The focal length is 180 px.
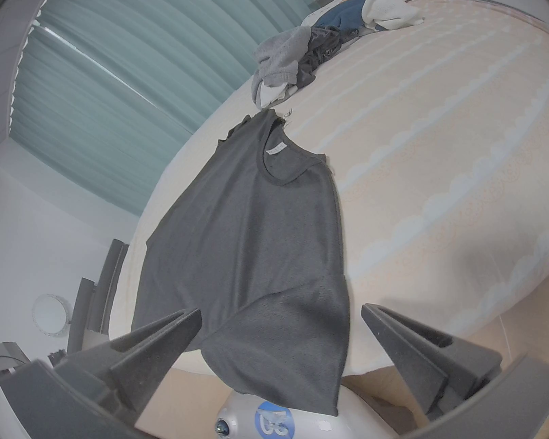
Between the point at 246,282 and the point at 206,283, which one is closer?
the point at 246,282

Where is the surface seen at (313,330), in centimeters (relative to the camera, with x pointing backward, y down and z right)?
(-11.5, 8.2, 2.9)

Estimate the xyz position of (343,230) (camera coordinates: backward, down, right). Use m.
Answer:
(-0.145, 0.010, 0.059)

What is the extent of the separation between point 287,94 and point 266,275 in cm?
40.2

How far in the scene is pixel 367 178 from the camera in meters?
0.151

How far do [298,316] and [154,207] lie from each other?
3.183 ft

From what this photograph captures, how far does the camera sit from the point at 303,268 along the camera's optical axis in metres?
0.148

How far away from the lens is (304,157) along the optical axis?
0.724 ft

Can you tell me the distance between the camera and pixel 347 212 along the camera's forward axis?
5.91 inches

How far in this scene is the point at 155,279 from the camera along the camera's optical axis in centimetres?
35.7

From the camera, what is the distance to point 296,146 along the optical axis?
0.245 m

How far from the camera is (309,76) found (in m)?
0.327

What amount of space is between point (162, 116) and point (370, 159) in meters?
1.893

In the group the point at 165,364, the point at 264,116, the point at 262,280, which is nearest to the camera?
the point at 165,364

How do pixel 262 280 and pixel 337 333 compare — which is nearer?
pixel 337 333

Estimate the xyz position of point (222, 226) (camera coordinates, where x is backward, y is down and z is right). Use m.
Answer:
(-0.268, 0.011, -0.081)

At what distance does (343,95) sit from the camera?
23.6 cm

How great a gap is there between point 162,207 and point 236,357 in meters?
0.717

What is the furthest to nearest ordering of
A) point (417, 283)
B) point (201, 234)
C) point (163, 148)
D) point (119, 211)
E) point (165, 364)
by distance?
point (119, 211)
point (163, 148)
point (201, 234)
point (417, 283)
point (165, 364)

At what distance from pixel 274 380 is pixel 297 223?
145 millimetres

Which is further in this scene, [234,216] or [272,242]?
[234,216]

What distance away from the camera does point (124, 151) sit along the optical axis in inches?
58.68

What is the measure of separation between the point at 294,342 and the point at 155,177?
2342mm
